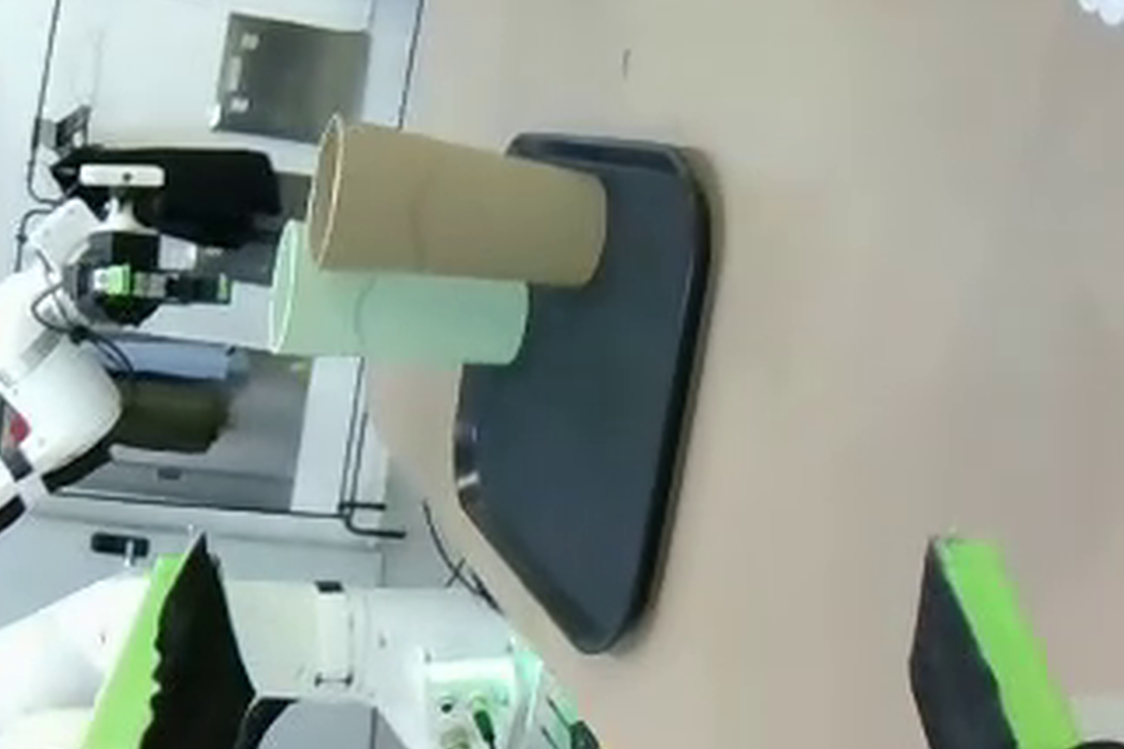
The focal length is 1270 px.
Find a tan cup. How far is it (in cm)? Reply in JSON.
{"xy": [397, 204], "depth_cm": 66.2}
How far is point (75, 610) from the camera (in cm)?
103.2
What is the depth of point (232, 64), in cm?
437.9
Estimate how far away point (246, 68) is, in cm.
439.4
